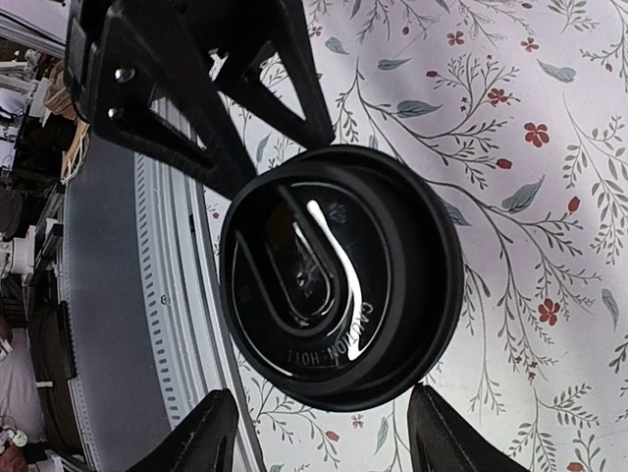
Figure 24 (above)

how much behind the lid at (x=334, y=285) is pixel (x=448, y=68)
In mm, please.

111 millimetres.

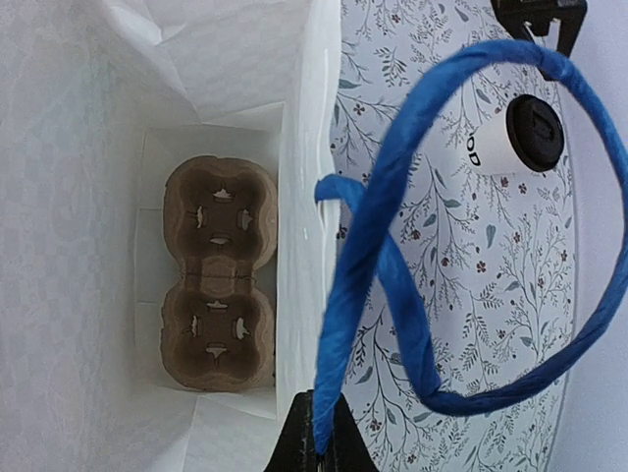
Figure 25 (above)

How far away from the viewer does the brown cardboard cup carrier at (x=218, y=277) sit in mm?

286 millimetres.

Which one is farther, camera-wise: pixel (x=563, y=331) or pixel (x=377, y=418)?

Pixel (x=563, y=331).

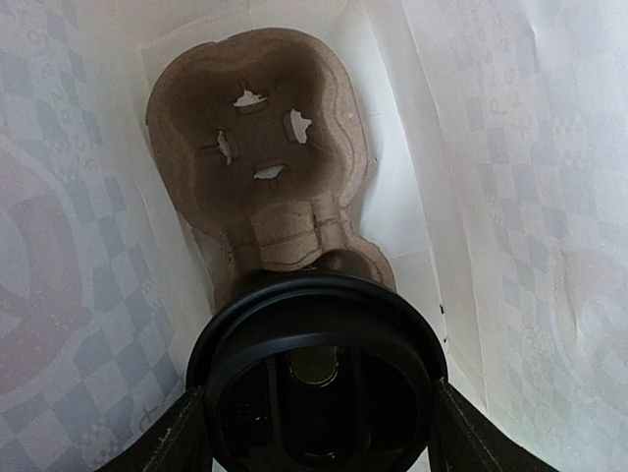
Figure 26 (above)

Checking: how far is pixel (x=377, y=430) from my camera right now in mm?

90 millimetres.

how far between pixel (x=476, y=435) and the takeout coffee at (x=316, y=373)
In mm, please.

48 millimetres.

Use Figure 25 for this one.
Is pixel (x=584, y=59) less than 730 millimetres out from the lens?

Yes.

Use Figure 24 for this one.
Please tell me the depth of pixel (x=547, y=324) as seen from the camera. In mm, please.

152 millimetres.

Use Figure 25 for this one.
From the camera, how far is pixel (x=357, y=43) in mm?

378 millimetres.

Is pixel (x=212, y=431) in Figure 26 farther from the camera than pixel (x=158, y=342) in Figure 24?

No.

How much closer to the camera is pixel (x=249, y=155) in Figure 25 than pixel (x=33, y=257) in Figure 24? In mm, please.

397 millimetres.

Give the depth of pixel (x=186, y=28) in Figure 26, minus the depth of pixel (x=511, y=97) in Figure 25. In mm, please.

-251 millimetres.

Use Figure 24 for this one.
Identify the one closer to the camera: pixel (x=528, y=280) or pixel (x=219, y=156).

Pixel (x=219, y=156).

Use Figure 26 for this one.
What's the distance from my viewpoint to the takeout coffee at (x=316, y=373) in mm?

91 millimetres.

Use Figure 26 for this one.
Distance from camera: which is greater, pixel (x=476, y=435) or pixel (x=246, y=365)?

Pixel (x=246, y=365).

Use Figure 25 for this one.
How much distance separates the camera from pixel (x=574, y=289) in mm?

449 millimetres.

